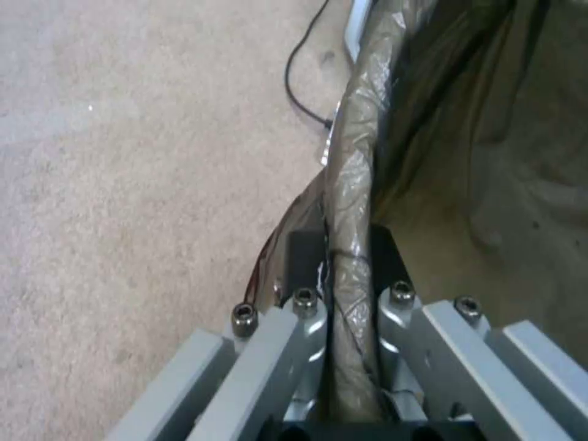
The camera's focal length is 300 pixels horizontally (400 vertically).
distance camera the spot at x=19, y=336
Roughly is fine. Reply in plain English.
The camera is 36 centimetres from the spot at x=19, y=336.

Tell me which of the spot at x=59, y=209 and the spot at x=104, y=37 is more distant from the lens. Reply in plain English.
It's the spot at x=104, y=37.

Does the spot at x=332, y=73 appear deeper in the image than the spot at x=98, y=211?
Yes

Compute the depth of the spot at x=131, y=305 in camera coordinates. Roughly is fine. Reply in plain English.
About 40 centimetres from the camera.

